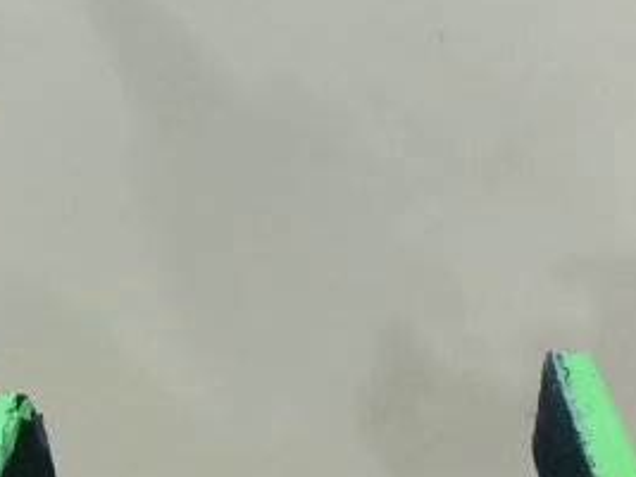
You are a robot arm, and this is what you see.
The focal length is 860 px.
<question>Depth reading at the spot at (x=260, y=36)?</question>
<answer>Along the camera's viewing axis, the spot at (x=260, y=36) is 0.421 metres out.</answer>
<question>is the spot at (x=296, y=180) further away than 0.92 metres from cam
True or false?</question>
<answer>False.</answer>
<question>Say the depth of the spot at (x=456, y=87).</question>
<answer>The image puts the spot at (x=456, y=87) at a depth of 0.397 metres.</answer>
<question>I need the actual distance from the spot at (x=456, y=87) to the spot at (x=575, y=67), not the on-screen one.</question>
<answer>The direct distance between the spot at (x=456, y=87) and the spot at (x=575, y=67) works out to 0.057 metres.</answer>
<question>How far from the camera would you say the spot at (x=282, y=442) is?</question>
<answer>The camera's distance to the spot at (x=282, y=442) comes out to 0.387 metres.</answer>
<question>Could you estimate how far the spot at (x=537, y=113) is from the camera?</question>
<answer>The depth of the spot at (x=537, y=113) is 0.386 metres.</answer>
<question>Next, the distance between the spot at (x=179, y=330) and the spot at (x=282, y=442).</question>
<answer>Between the spot at (x=179, y=330) and the spot at (x=282, y=442), the distance is 0.073 metres.</answer>
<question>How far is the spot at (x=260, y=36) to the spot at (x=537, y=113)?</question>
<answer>Going straight from the spot at (x=260, y=36) to the spot at (x=537, y=113) covers 0.140 metres.</answer>
